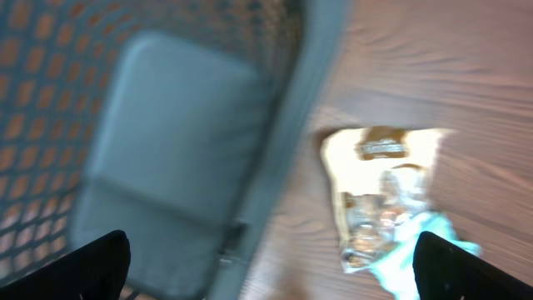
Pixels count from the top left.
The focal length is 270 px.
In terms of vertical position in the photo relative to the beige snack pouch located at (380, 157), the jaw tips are further down.
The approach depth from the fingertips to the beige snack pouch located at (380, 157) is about 235 millimeters.
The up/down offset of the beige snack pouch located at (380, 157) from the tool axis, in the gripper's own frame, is 87 millimeters down.
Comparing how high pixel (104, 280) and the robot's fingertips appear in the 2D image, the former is lower.
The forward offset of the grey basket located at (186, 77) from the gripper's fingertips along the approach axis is 316 millimeters.
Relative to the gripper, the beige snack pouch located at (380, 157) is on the right.
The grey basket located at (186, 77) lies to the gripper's left.
